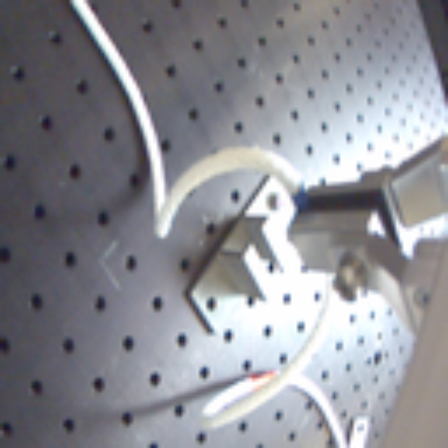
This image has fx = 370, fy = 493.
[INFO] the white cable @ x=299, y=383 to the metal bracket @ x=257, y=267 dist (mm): 97
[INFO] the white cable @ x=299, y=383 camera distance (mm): 270
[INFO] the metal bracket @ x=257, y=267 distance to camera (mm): 217
